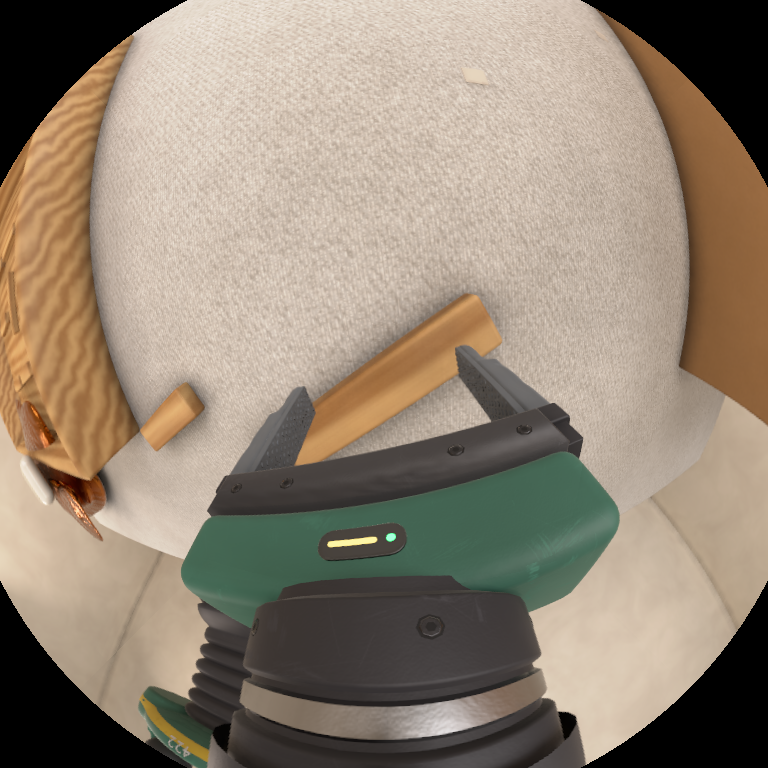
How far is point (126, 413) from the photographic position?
243mm

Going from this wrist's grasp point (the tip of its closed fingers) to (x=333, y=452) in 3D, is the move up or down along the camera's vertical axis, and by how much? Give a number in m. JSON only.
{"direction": "down", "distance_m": 0.069}

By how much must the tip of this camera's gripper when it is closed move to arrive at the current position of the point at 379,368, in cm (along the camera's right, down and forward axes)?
(-0.2, -1.1, 2.4)

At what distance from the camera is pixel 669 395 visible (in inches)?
10.45

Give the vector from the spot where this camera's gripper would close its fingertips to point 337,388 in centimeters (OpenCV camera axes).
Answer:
(-3.9, 0.6, 4.0)

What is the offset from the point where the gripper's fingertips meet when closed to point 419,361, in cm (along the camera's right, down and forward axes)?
(3.0, -1.6, 2.2)

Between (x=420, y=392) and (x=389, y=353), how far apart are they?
43 millimetres

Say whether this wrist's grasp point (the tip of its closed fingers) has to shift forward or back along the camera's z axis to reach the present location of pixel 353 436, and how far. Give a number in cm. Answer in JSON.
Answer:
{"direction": "forward", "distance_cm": 5.0}

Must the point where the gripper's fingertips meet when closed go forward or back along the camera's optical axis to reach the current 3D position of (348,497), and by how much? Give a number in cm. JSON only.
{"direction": "back", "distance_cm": 12.5}

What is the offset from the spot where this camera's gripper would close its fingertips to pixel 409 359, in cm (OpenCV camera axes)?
(2.2, -1.8, 2.1)

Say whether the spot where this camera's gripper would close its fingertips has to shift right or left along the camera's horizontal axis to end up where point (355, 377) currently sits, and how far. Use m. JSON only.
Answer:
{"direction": "left", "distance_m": 0.022}

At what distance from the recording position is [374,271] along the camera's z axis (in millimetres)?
204

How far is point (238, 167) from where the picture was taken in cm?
15.4

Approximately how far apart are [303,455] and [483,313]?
0.211 m

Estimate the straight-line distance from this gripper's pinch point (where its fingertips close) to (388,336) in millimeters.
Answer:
58

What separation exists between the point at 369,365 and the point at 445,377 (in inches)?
2.54

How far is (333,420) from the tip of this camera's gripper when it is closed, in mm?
70

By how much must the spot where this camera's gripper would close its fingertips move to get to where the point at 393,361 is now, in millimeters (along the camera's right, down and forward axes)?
(9, -16, 22)

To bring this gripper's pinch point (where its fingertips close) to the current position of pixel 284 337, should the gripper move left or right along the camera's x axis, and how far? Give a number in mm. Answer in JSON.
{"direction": "left", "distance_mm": 90}

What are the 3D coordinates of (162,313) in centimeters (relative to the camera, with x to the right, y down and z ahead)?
(-24.5, -7.8, 20.6)
